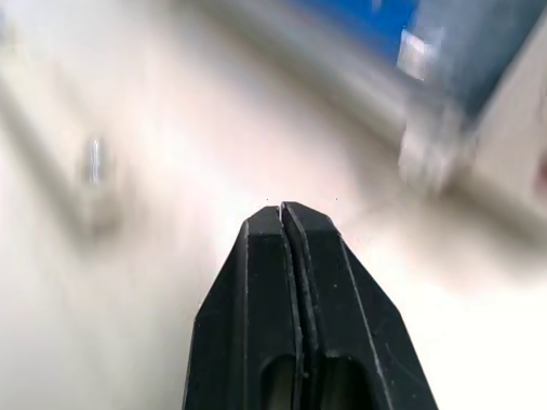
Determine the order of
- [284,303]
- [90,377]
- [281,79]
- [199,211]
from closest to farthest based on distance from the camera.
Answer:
[284,303], [90,377], [199,211], [281,79]

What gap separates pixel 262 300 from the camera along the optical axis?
6.4cm

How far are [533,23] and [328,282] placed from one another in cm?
13.1

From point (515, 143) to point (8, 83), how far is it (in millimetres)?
222

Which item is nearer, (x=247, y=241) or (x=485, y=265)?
(x=247, y=241)

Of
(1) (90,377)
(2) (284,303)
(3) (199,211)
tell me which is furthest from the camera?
(3) (199,211)

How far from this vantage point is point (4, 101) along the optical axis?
0.193 m

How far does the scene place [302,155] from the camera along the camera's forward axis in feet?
0.632

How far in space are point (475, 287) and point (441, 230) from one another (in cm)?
2.5

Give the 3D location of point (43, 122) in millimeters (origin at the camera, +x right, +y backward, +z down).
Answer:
(-99, -178, -35)

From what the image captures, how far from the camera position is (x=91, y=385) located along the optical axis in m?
0.124

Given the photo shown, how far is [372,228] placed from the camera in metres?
0.170

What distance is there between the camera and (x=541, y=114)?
146 mm

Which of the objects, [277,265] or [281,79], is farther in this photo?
[281,79]

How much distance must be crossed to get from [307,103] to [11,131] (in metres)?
0.138

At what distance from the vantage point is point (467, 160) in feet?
0.582

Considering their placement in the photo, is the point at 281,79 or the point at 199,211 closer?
the point at 199,211

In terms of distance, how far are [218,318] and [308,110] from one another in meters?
0.164

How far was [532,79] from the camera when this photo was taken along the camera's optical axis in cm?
14.5

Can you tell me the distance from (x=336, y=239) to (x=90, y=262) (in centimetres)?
10.6

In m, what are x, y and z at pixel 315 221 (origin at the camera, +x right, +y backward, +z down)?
(0.008, -0.080, 0.003)

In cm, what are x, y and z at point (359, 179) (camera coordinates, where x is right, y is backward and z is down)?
(3.7, -18.5, -1.1)

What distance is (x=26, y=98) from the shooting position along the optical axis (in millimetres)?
188
